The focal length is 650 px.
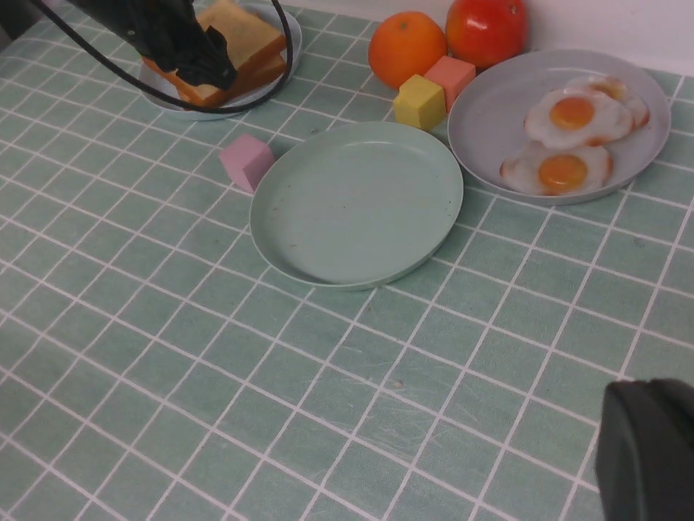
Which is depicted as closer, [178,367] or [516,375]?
[516,375]

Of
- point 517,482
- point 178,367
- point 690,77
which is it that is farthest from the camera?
point 690,77

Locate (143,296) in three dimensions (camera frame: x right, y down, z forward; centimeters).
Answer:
(-18.0, 3.2, 59.6)

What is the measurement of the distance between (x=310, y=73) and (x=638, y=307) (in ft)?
1.476

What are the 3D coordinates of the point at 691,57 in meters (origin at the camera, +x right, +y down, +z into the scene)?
(0.313, -0.185, 0.585)

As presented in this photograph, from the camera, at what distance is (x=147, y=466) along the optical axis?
1.606ft

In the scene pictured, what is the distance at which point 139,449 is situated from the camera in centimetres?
50.0

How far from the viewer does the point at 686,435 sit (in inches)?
3.51

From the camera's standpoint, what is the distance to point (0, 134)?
820 millimetres

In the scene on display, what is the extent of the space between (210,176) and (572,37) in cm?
38.4

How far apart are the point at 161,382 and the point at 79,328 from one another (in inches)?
4.29

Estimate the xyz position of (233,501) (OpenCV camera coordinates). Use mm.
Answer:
(-78, 166, 456)

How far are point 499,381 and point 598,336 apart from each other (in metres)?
0.079

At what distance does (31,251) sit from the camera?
0.671 m

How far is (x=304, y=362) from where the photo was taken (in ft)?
1.676

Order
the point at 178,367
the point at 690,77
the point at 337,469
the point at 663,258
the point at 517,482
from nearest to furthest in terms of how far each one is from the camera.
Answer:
1. the point at 517,482
2. the point at 337,469
3. the point at 663,258
4. the point at 178,367
5. the point at 690,77

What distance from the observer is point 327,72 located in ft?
2.430

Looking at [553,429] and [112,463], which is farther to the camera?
[112,463]

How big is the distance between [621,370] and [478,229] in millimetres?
169

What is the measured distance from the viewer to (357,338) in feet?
1.684

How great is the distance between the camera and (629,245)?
505mm

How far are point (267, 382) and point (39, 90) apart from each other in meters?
0.573

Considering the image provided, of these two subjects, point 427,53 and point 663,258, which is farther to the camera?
point 427,53
